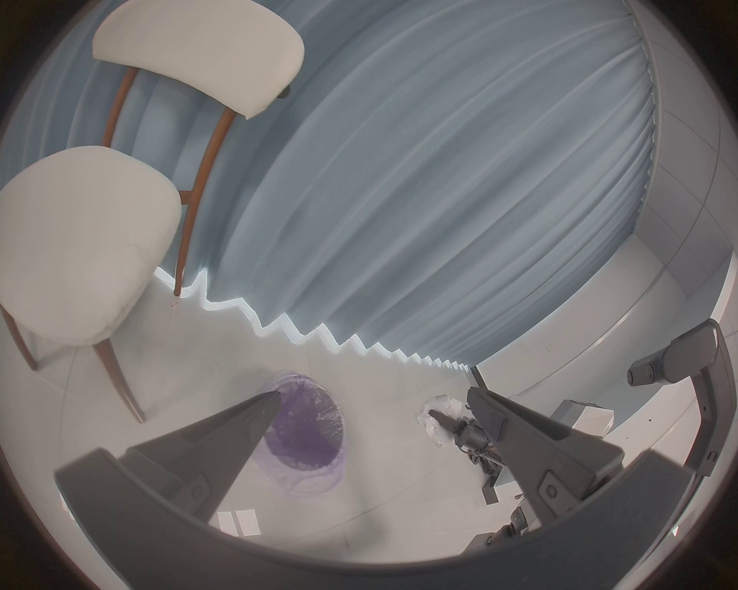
estimated depth of point (422, 352) ... 1421 mm.
point (403, 370) / point (494, 173) distance ... 1187 mm.
camera-nearest of point (494, 173) and point (403, 370) ... Point (494, 173).
